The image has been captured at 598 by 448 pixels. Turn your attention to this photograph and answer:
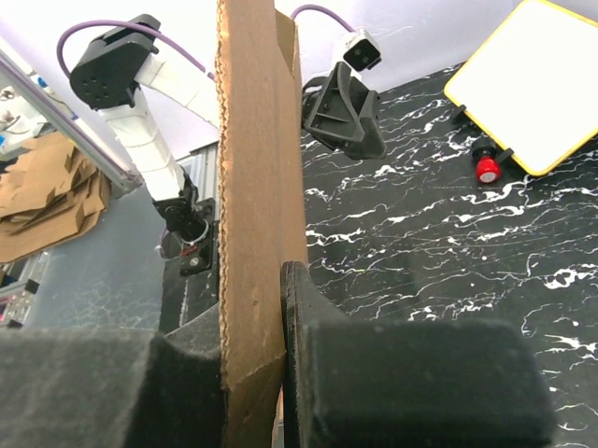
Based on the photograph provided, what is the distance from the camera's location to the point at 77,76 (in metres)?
0.470

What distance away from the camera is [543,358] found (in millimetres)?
444

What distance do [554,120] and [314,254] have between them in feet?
1.443

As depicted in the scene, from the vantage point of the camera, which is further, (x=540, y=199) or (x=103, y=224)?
(x=103, y=224)

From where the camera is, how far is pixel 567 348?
17.41 inches

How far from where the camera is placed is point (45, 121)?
131.5cm

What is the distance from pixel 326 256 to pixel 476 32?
63.5cm

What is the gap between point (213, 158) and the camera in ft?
3.158

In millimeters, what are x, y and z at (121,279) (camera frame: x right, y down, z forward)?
(-392, 114, 801)

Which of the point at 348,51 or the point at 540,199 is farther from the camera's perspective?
the point at 540,199

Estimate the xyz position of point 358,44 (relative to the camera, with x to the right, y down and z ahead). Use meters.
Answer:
(0.080, -0.249, 0.496)

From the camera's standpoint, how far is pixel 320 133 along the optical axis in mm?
471

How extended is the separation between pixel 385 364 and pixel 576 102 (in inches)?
27.29

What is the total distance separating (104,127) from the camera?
2.971ft

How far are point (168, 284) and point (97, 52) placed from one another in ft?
1.435

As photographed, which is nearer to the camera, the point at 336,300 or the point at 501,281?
the point at 501,281

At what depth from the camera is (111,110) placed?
0.528m
